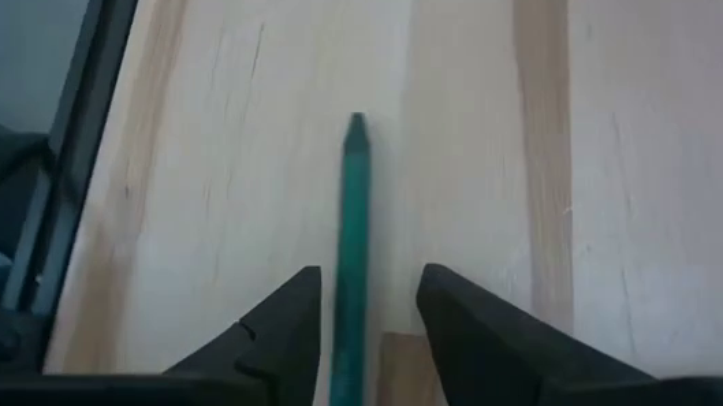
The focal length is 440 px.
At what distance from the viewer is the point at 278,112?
0.120 m

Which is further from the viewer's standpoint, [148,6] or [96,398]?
[148,6]

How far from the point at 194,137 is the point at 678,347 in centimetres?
12.3

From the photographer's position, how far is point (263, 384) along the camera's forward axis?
54 mm

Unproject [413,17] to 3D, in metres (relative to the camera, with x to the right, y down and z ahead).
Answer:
(0.014, -0.050, 0.120)

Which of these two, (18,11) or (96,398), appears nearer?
(96,398)

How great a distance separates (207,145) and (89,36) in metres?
0.056

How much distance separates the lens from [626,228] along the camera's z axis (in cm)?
9.9

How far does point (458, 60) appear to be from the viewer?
11.5 cm

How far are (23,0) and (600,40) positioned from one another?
174 millimetres

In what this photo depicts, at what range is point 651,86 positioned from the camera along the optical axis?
0.346 feet

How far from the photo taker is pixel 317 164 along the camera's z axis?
0.114 m

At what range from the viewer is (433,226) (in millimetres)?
105

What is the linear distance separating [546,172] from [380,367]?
5.8 cm

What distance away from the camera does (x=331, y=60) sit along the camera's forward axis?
121 millimetres

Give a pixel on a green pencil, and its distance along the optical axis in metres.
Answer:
(350, 245), 0.101 metres

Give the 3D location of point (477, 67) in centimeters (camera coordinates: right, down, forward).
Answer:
(2.9, -3.4, 11.4)

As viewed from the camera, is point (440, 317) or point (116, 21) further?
point (116, 21)
